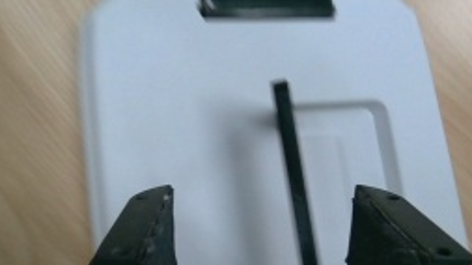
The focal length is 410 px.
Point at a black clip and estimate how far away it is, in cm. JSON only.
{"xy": [263, 0], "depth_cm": 19.9}
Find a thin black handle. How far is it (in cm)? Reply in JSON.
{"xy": [299, 215], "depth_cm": 15.6}
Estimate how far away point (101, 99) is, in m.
0.174
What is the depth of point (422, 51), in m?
0.218
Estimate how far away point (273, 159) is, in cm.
18.7
